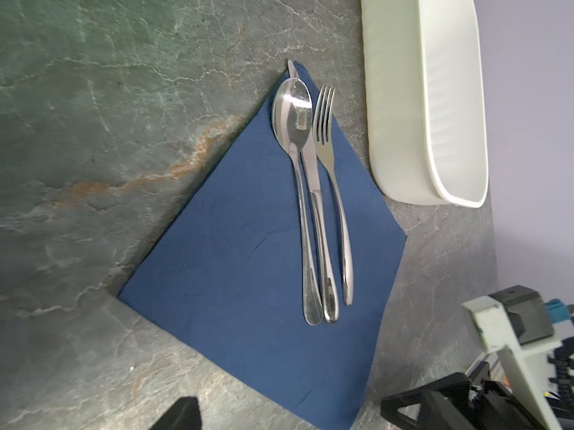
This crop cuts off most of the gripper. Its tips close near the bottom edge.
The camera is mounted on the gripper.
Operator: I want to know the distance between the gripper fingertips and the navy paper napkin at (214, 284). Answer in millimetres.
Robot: approx. 101 millimeters
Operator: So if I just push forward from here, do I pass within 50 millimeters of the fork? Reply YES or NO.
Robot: NO
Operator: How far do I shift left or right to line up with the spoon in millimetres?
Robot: left 4 millimeters
